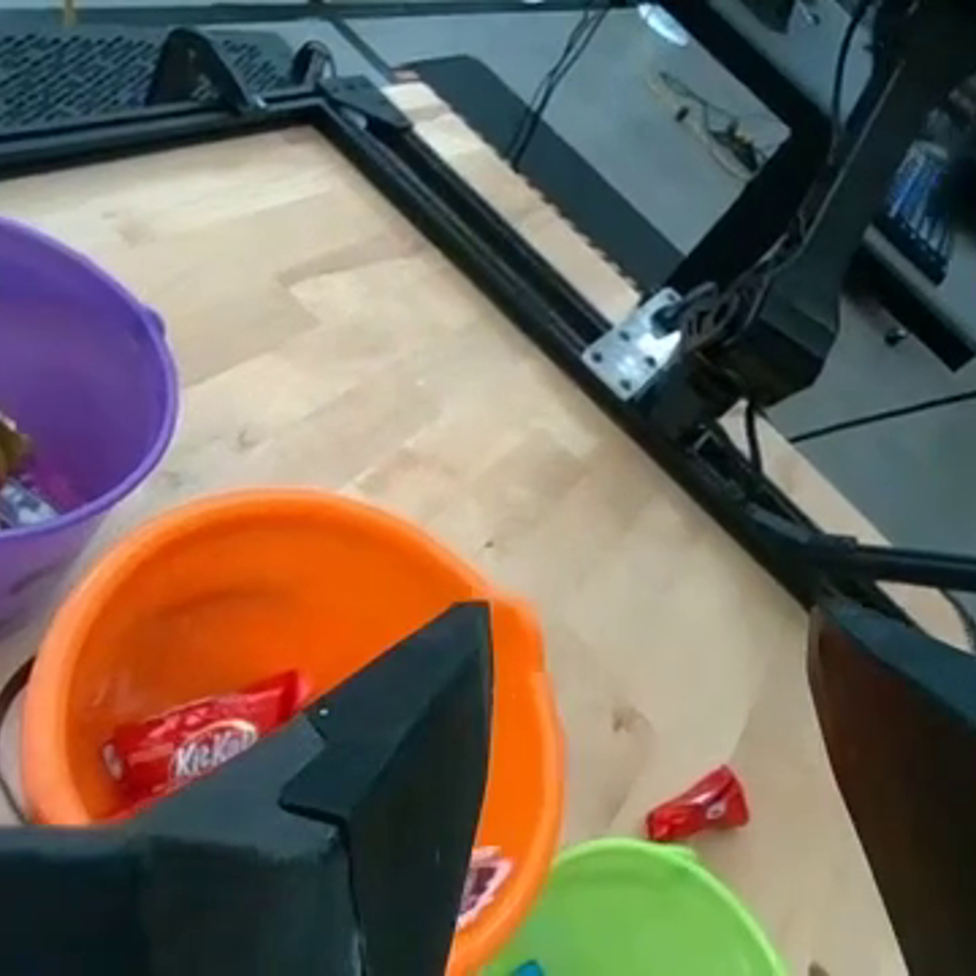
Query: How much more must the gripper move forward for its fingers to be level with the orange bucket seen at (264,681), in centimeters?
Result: 22.4 centimeters.
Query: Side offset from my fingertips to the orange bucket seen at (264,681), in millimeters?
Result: Left 138 millimeters.
